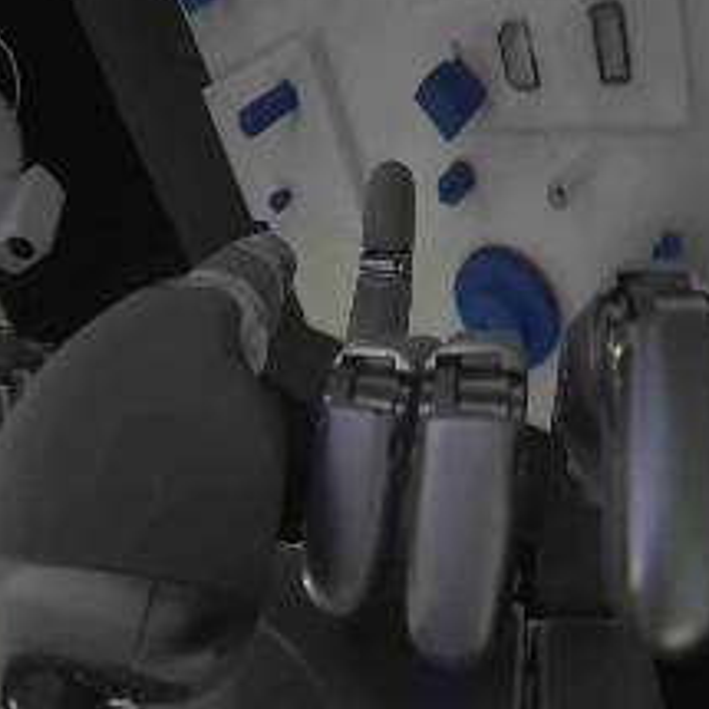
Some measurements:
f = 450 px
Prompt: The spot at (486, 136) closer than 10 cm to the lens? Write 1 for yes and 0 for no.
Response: 0

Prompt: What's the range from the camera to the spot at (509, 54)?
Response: The depth is 15.6 cm.

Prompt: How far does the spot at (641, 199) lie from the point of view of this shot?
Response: 15.8 cm, roughly.

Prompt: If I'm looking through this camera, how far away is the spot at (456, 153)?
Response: About 21.4 cm from the camera.

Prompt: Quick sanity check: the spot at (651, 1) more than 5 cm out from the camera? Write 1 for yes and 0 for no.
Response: 1

